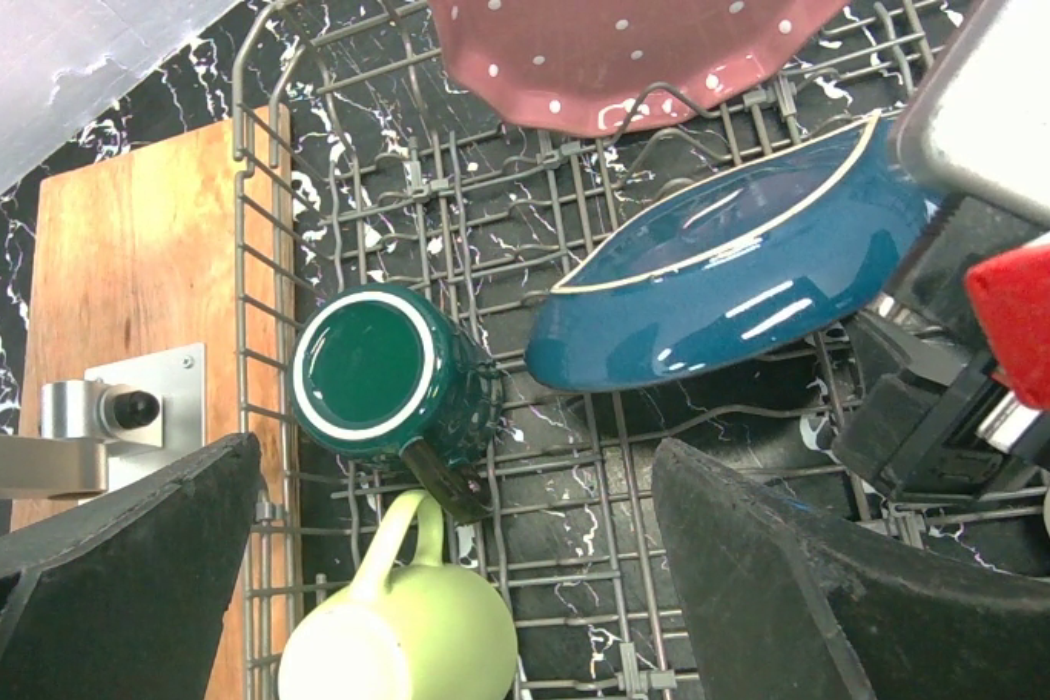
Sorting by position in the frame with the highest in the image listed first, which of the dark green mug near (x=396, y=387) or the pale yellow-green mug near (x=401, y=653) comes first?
the dark green mug
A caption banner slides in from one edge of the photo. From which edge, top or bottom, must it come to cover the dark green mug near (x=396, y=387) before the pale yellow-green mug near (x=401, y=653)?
top
